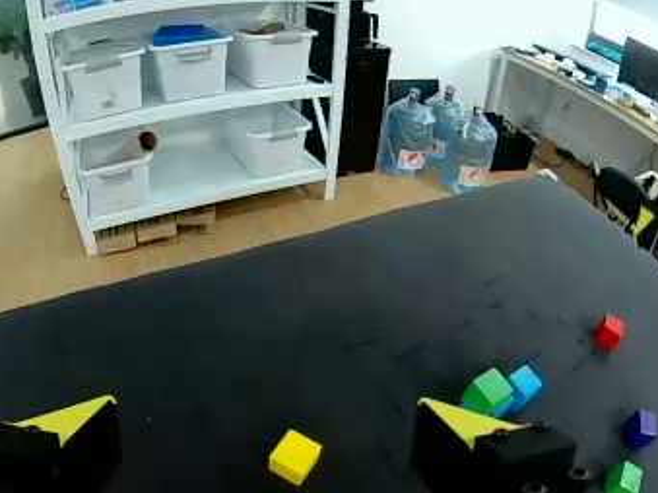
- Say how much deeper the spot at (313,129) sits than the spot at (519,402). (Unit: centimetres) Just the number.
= 170.0
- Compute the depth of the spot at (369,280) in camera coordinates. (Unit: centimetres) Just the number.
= 49.3
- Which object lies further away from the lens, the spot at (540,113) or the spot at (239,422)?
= spot at (540,113)
